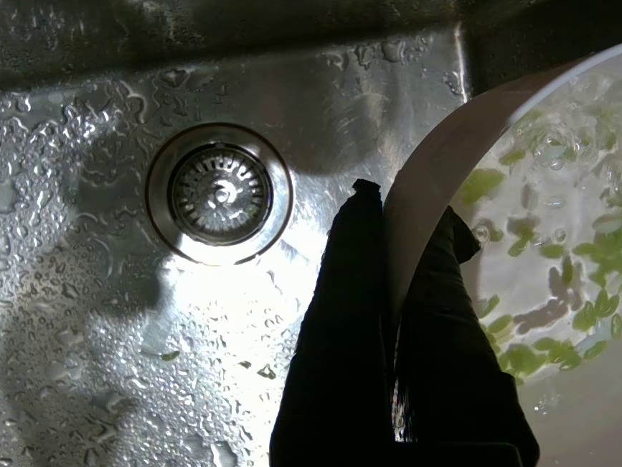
Operator: Report the depth value at the point at (x=145, y=167). (Unit: inches)
Robot: The camera is 14.4 in from the point at (x=145, y=167).
Operator: From where this photo was taken, how far away is the round drain at (x=220, y=192) in inches?
Robot: It's roughly 15.2 in from the lens.
Operator: the depth at the point at (x=93, y=168) in inches?
Robot: It's about 14.0 in away.
Operator: I need the actual distance from the point at (x=41, y=89) to the round drain at (x=220, y=192), not the on-screen one. (Unit: inches)
Robot: Looks like 5.5 in.
Operator: Not the pixel distance, the real one: how far is the point at (x=93, y=168) from the point at (x=174, y=146) in inches?
Robot: I get 2.4 in.
